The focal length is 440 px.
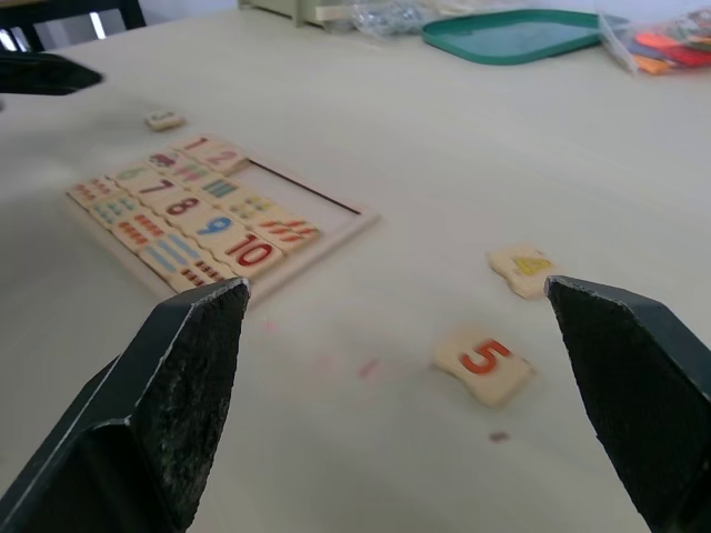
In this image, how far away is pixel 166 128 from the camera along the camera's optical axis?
392mm

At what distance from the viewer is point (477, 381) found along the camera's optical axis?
0.18 m

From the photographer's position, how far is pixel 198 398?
0.237ft

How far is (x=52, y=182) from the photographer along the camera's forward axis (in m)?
0.33

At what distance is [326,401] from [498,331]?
0.270 ft

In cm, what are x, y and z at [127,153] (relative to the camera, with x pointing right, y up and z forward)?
(-19.0, 9.4, 35.8)

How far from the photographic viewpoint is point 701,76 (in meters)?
0.42

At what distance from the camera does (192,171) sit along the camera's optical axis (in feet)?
1.04

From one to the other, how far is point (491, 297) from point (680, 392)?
0.15m

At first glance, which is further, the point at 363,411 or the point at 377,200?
the point at 377,200

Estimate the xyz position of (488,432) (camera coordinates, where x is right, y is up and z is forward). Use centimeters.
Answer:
(4.9, -6.2, 16.0)

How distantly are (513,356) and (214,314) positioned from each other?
0.14 metres

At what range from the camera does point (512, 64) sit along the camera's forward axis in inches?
18.28

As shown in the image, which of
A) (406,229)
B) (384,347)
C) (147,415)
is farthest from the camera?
(406,229)

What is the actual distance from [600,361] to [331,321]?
13.8cm

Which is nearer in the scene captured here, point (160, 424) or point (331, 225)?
point (160, 424)

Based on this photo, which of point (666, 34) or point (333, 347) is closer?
point (333, 347)

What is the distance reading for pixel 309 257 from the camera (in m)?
0.24

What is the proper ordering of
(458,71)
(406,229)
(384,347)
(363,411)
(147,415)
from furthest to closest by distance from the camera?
(458,71)
(406,229)
(384,347)
(363,411)
(147,415)

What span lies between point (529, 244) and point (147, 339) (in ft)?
0.71

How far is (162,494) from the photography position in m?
0.06

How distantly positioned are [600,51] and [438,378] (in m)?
0.49

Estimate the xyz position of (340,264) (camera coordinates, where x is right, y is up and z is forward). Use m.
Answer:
(-0.008, 0.001, 0.238)
